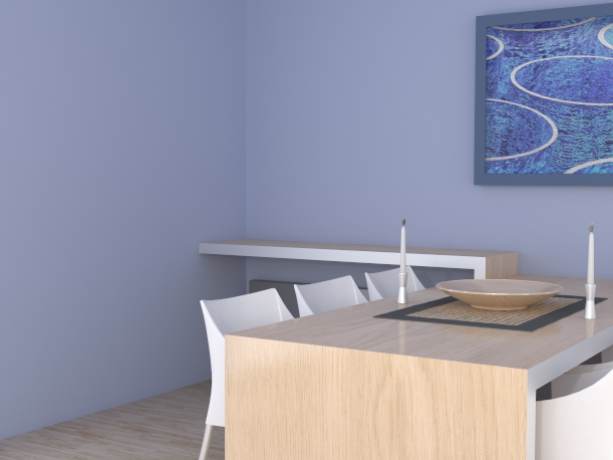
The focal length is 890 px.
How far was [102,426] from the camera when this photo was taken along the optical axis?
443 centimetres

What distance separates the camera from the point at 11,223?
13.9 ft

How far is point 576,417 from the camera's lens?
2381mm

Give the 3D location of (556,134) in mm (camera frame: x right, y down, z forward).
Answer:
(1282, -492, 4507)

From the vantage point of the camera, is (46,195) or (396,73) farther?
(396,73)

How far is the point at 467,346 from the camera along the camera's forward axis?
263cm

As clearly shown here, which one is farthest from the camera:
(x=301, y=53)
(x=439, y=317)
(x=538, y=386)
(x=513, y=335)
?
(x=301, y=53)

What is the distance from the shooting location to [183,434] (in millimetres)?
4281

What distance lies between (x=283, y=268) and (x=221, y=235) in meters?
0.44

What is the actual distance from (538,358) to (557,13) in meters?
2.58

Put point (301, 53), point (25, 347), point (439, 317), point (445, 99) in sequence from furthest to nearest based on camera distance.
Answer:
point (301, 53)
point (445, 99)
point (25, 347)
point (439, 317)

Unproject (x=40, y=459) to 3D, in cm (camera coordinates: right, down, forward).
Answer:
(-115, 99, 391)

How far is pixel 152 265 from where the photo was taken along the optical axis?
16.5ft

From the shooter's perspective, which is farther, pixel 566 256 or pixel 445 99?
pixel 445 99

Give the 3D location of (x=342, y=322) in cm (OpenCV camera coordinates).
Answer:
(13, 32, 307)

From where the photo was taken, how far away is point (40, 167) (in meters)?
4.36

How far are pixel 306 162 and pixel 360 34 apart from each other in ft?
2.73

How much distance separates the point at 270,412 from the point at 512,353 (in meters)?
0.77

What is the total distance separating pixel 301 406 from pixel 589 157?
7.94ft

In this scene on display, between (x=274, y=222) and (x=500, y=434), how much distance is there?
3389 millimetres

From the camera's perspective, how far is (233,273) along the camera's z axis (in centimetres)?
562

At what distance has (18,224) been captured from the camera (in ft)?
14.0

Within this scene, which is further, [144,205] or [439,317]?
[144,205]
